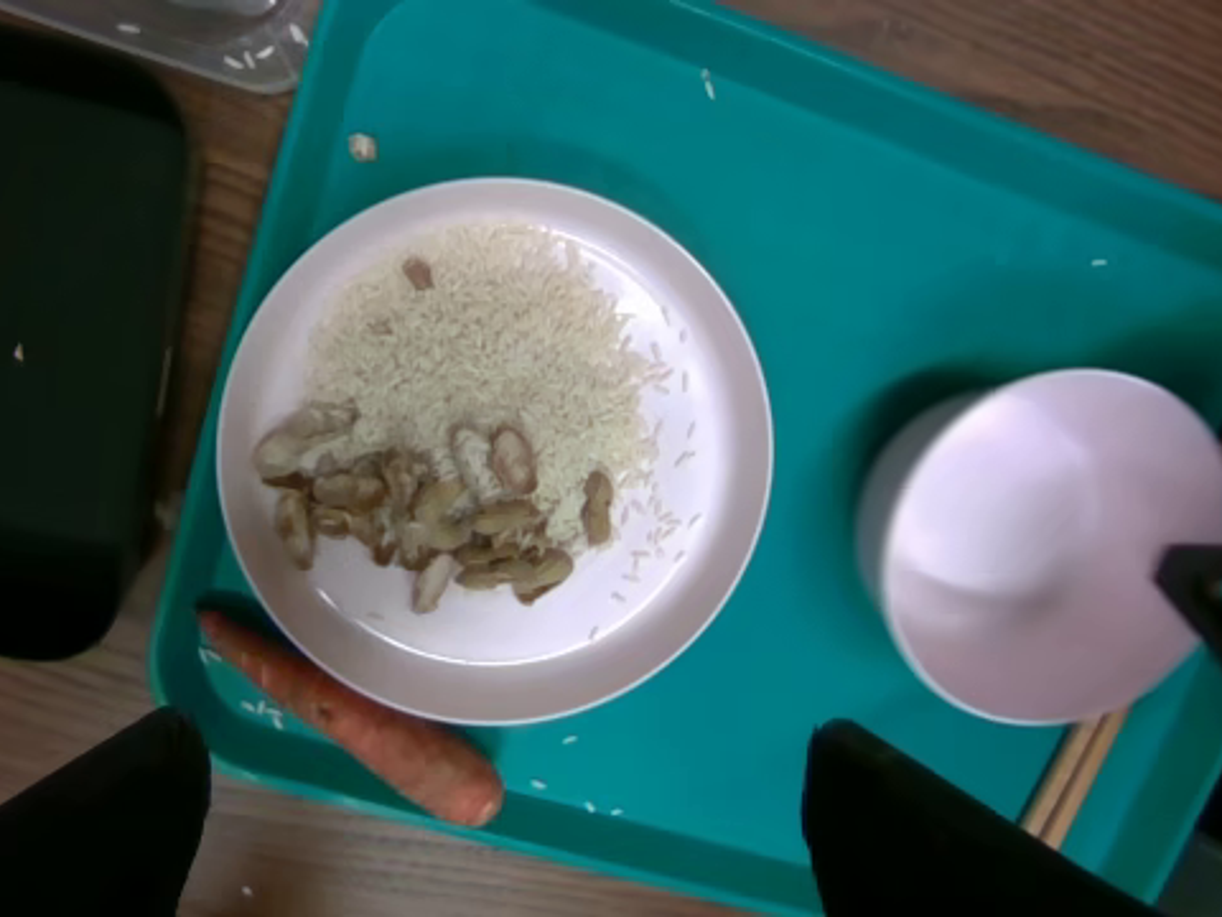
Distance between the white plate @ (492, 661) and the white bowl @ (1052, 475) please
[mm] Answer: I get 216 millimetres.
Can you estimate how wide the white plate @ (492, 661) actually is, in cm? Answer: About 18.6 centimetres across.
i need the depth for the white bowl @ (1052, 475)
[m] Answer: Roughly 0.300 metres.
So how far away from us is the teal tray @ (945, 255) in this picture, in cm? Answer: About 29.6 centimetres from the camera.
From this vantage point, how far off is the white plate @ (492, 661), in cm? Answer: The white plate @ (492, 661) sits about 30.9 centimetres away.
